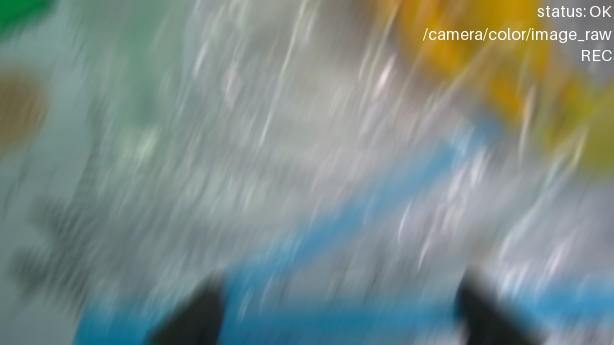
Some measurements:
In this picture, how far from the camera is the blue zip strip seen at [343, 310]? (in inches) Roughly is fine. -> approx. 4 inches
